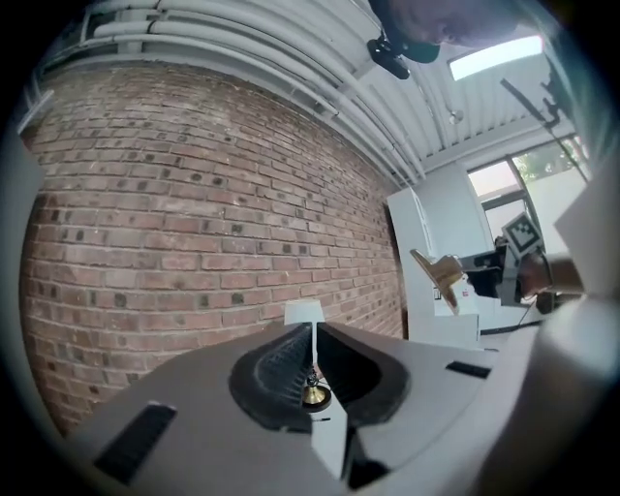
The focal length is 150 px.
pixel x=387, y=330 to pixel x=244, y=330 dist (cm): 103.2
viewer distance to pixel x=341, y=331 (cm): 8.6
pixel x=244, y=330 camera range (cm): 41.8
depth to pixel x=275, y=216 (cm): 58.7
camera depth of pixel x=390, y=246 (cm): 126.4
depth at pixel x=397, y=166 (cm): 173.6
camera depth of pixel x=387, y=330 (cm): 95.5
